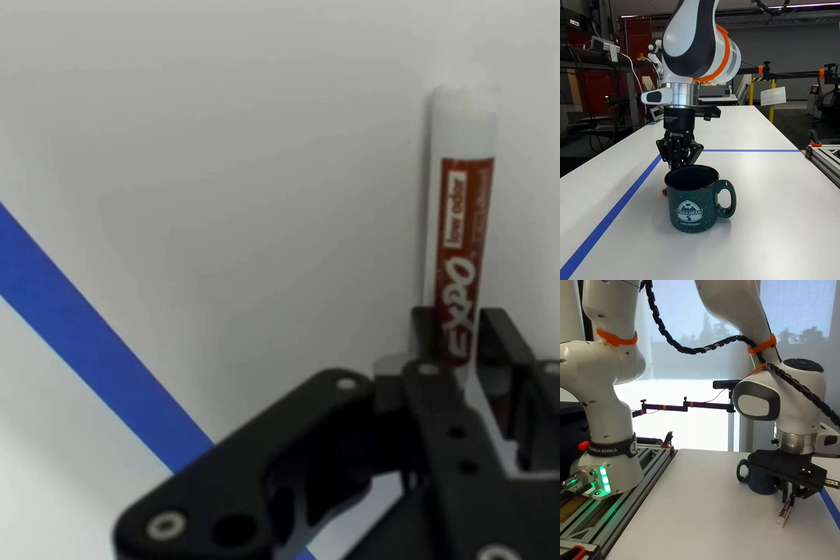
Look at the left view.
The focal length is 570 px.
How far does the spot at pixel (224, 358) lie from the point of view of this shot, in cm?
20.6 cm
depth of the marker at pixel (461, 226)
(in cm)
15.2 cm
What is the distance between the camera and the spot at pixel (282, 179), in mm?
171 mm
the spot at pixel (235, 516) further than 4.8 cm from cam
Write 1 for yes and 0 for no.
1
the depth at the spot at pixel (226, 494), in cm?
9.0 cm
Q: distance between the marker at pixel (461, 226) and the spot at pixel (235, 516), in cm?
10.0 cm
